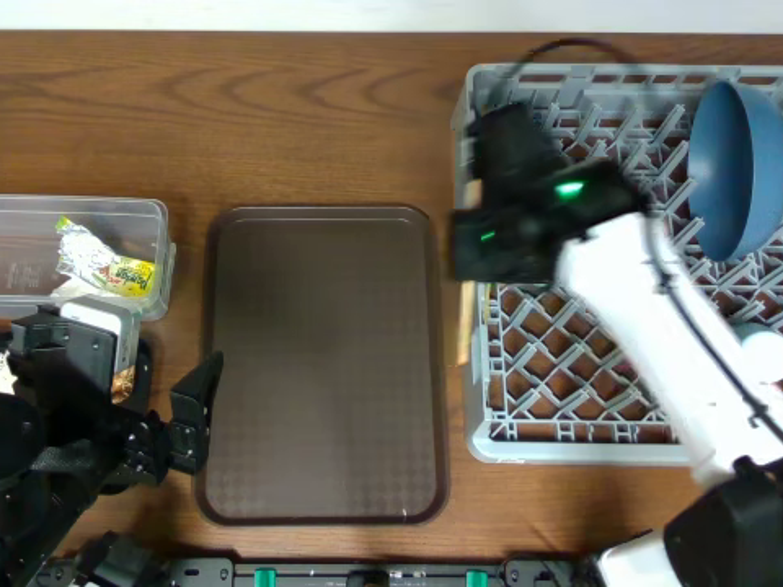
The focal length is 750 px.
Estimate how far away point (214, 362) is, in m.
0.526
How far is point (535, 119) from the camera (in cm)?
58.8
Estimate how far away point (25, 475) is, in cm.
36.1
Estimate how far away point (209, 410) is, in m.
0.528
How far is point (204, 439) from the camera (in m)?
0.514
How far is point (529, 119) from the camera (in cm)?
58.7
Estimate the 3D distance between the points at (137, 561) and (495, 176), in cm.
47.6
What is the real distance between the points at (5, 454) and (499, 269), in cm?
46.6
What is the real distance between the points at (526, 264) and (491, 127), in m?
0.127
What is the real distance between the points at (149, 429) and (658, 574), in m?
0.407
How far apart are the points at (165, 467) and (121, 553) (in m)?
0.253
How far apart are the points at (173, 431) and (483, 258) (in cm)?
34.4
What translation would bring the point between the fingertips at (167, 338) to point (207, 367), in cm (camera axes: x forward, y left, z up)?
-4.6, -3.8, -1.8
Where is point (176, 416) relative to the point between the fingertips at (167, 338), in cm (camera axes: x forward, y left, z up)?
-7.2, -2.2, -4.7
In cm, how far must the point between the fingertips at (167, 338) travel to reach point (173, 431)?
9.3
